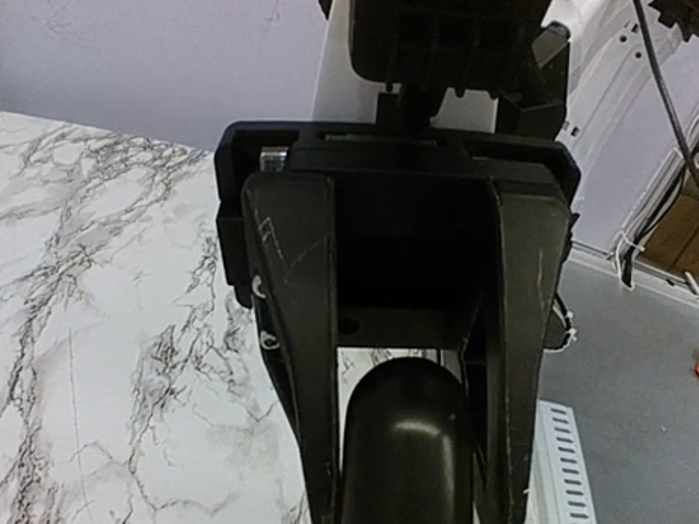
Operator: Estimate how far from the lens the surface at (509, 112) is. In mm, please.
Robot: 214
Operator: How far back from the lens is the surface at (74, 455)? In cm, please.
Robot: 28.8
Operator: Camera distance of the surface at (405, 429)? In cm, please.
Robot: 8.2
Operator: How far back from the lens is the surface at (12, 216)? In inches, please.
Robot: 17.6
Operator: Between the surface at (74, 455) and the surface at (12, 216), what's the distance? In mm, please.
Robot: 286
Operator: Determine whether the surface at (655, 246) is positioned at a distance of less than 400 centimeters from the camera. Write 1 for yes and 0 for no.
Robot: 1
